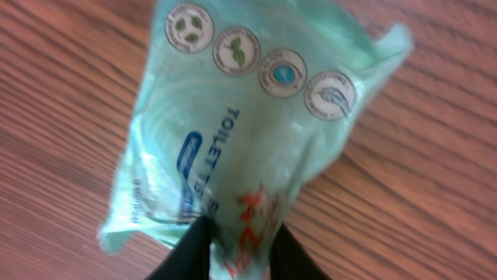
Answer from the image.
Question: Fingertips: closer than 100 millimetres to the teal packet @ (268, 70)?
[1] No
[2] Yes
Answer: [2]

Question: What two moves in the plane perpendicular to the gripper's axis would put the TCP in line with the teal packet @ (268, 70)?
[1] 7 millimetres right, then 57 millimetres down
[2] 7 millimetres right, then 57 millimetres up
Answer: [2]

